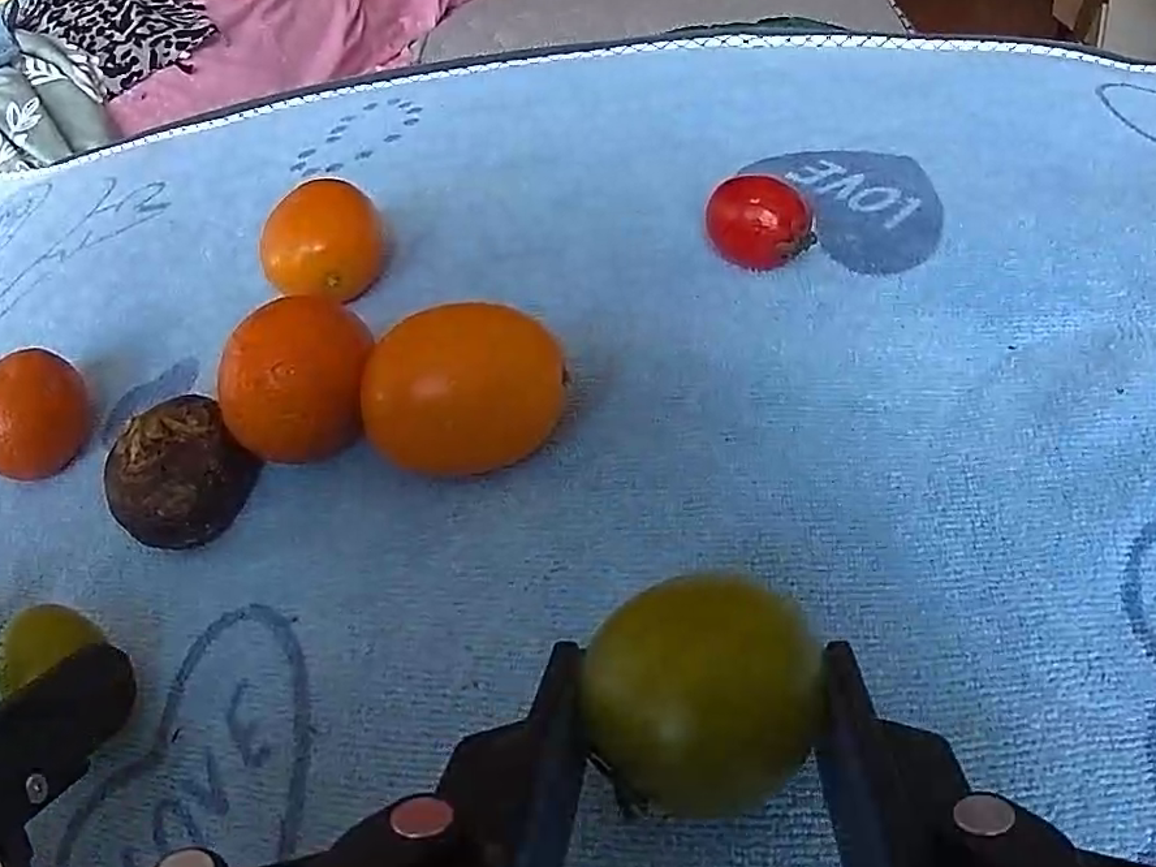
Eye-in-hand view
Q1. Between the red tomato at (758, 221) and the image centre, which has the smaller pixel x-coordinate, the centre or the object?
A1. The centre

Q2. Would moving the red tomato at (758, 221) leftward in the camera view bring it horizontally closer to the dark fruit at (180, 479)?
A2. Yes

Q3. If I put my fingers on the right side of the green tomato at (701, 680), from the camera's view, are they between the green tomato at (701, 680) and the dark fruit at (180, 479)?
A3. No

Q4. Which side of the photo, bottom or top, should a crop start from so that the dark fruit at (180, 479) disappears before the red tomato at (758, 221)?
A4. Bottom

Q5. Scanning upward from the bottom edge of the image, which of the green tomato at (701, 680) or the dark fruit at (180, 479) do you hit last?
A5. The dark fruit

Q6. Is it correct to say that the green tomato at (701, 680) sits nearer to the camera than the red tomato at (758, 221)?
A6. Yes

